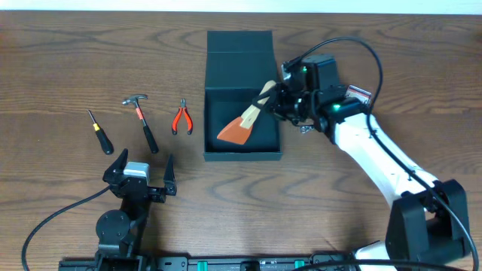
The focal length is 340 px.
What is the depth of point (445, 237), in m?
0.460
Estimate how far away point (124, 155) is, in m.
0.735
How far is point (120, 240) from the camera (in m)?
0.579
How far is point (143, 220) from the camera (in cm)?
67.5
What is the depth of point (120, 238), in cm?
57.5
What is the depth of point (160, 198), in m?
0.707
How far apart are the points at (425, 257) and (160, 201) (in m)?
0.498
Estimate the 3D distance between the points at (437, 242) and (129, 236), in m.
0.480
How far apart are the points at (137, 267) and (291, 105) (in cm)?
43.1
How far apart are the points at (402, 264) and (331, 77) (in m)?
0.326
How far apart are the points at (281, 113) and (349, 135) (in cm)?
19.0
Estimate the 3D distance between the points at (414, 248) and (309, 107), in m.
0.327
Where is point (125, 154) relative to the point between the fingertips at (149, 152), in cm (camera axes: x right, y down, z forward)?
-4.8, 0.4, -1.4
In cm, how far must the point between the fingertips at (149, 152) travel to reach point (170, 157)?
5.1
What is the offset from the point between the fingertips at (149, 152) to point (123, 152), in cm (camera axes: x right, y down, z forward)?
-5.0, -0.1, -1.9
